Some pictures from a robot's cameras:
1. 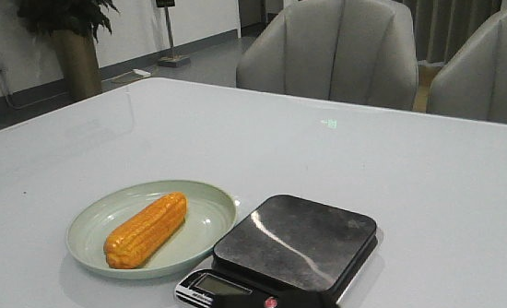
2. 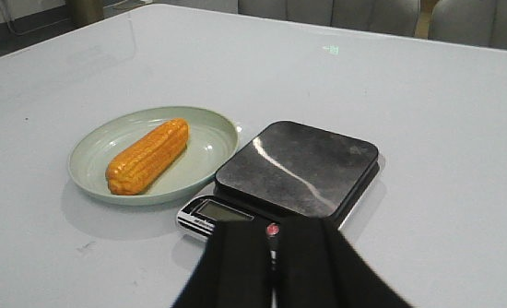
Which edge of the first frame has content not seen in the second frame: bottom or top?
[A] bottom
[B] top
[B]
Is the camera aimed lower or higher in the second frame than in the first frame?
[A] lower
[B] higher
[A]
